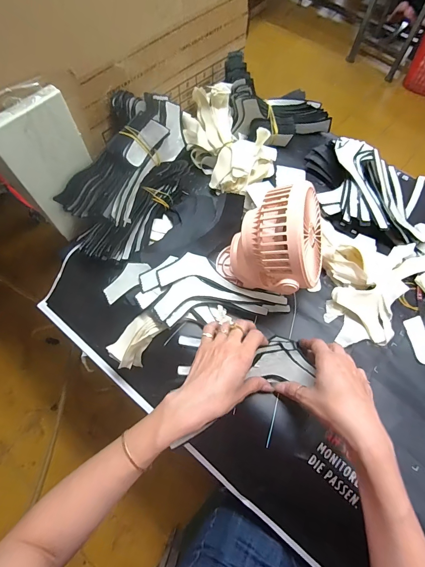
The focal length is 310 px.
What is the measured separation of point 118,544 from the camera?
3.006 feet

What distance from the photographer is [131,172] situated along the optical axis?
0.428 meters

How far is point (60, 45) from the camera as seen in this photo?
34.6 centimetres

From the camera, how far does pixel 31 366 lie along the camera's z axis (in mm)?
1076

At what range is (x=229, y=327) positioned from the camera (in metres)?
0.393

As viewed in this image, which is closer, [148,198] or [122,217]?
[122,217]

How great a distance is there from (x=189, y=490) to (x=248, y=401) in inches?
28.14

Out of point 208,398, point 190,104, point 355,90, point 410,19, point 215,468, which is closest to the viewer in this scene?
point 208,398

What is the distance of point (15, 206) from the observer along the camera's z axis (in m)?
1.244

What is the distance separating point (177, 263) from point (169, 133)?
0.604 ft

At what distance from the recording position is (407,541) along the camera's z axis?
266 millimetres

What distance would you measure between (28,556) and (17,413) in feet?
3.023

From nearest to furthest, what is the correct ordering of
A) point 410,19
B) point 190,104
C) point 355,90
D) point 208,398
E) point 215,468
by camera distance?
point 208,398, point 215,468, point 190,104, point 410,19, point 355,90

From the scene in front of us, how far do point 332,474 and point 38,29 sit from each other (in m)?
0.596

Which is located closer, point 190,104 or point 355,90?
point 190,104

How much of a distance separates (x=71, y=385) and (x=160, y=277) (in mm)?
812

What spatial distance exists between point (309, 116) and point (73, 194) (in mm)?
436

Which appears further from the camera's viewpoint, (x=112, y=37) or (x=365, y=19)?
(x=365, y=19)

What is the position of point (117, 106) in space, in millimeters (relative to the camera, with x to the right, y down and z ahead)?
(-132, -244, 429)

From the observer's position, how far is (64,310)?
521 millimetres

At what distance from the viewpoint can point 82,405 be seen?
3.421ft

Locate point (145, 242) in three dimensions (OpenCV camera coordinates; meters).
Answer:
(-0.105, -0.064, 0.482)

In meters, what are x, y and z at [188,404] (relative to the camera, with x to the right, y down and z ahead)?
(-0.026, 0.132, 0.336)
